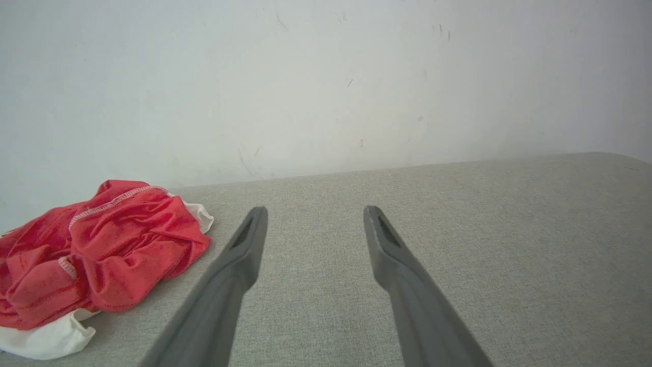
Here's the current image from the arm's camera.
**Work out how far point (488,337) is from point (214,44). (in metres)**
Roughly 0.533 m.

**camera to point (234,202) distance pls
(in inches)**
Roughly 14.4 in.

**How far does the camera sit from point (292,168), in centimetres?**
Roughly 56.5 cm.

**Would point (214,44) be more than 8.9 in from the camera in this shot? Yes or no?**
Yes.

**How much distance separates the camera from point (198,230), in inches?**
Roughly 11.1 in.

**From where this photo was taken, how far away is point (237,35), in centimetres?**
Roughly 40.8 cm.

